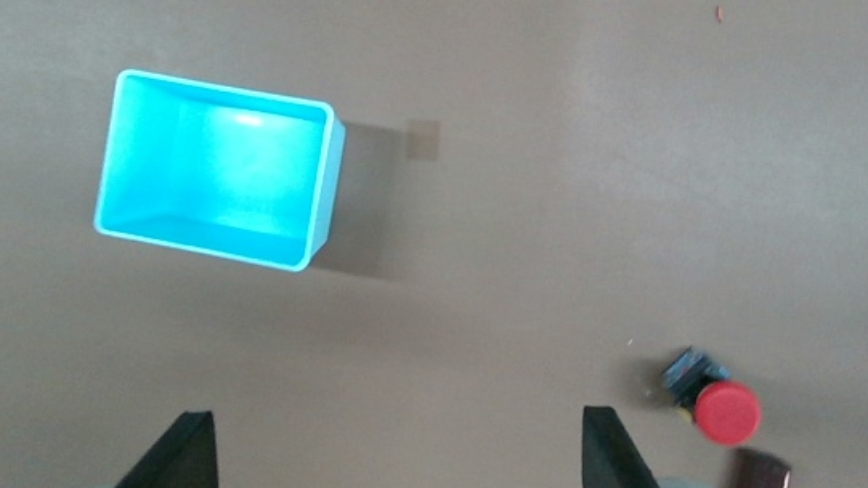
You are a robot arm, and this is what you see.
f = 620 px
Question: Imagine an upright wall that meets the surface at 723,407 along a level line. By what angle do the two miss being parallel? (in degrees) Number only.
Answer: 87

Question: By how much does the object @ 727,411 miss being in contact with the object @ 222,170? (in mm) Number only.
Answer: 254

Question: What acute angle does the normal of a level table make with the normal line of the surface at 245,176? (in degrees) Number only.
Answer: 1

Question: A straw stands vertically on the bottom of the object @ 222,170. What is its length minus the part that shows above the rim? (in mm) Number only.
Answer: 68

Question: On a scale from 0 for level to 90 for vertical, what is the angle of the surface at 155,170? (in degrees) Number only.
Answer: 83

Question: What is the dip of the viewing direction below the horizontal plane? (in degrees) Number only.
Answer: 82

